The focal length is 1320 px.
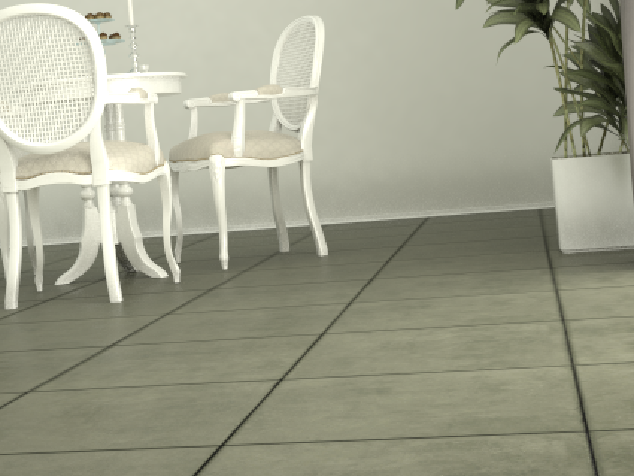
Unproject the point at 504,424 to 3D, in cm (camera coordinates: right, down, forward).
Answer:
(32, 32, 232)

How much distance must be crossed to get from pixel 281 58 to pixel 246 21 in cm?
169

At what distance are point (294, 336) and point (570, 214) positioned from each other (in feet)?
6.01

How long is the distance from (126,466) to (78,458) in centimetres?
12

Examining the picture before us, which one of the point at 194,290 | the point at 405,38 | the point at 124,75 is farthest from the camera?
the point at 405,38

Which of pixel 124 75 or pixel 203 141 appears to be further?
pixel 203 141

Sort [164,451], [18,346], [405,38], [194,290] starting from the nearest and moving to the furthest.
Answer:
[164,451]
[18,346]
[194,290]
[405,38]

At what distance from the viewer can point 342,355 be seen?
3.15m

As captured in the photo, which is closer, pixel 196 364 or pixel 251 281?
pixel 196 364

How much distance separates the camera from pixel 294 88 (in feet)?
18.3

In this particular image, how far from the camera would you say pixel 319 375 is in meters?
2.92

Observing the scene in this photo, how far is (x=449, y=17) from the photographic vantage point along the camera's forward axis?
7490 millimetres

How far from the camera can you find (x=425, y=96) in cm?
755

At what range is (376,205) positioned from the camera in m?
7.65

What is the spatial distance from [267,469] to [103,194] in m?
2.63

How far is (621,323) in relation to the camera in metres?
3.30

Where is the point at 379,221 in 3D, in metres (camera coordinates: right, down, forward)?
(0.35, -0.10, 7.55)

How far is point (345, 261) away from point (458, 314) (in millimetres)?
1739

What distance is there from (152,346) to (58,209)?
4.59 meters

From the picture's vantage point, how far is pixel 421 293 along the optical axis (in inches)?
165

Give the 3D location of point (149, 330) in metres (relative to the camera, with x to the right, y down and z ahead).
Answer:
(-0.48, 0.27, 3.84)

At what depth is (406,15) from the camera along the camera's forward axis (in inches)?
296

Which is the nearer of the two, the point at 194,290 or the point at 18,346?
the point at 18,346
